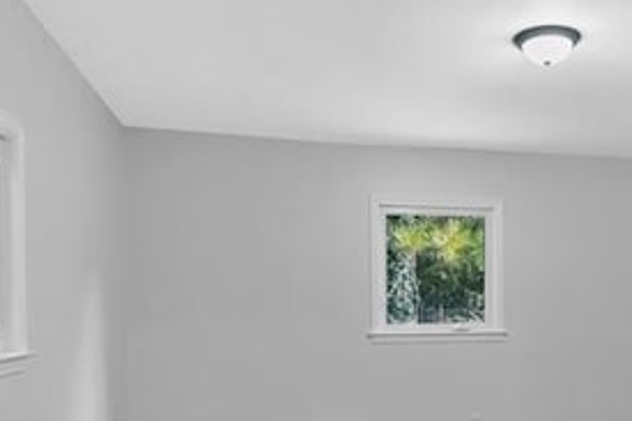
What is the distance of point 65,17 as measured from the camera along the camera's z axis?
322cm

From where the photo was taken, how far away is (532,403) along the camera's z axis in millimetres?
5240

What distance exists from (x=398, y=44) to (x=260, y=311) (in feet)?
8.11

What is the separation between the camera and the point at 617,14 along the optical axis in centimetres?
282

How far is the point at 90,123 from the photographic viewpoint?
418 cm

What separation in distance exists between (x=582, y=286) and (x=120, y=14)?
3882 millimetres

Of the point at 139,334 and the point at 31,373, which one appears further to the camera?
the point at 139,334

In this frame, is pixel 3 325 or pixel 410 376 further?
pixel 410 376

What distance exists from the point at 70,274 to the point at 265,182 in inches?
74.6

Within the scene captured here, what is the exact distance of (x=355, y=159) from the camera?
5.36m

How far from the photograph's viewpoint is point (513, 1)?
2.76 meters

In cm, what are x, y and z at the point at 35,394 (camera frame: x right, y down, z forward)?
(-109, 74, 303)

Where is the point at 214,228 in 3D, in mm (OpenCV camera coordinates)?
(-665, 145, 5196)

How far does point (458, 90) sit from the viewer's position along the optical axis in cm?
396

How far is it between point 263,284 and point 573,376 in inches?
98.4

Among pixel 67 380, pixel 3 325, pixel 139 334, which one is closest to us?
pixel 3 325

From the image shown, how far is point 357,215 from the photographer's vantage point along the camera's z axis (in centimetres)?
530

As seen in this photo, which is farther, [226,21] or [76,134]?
[76,134]

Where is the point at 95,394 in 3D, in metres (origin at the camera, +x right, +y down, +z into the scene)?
(-1.16, 1.01, 4.06)

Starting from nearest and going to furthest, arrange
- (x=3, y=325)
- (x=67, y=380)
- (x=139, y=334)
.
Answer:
(x=3, y=325), (x=67, y=380), (x=139, y=334)

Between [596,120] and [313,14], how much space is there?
91.8 inches

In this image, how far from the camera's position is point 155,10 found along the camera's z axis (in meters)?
3.10

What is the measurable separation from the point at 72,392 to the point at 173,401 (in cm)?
152
